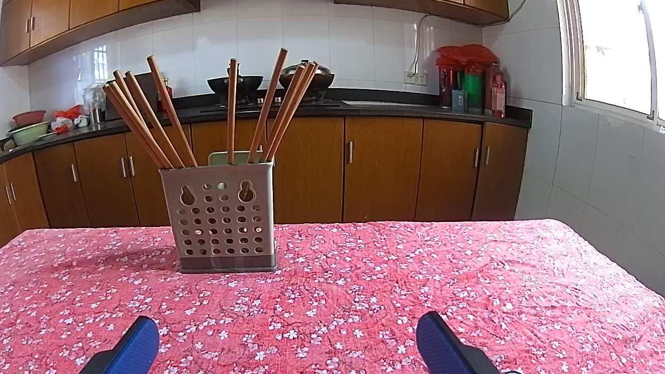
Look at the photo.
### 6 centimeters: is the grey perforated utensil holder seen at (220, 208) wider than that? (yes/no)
yes

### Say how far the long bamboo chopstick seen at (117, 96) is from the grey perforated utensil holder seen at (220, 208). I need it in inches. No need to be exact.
about 7 inches

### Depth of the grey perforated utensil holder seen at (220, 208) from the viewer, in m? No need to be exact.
about 0.35 meters

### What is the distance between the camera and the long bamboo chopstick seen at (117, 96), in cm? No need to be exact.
about 25 centimeters

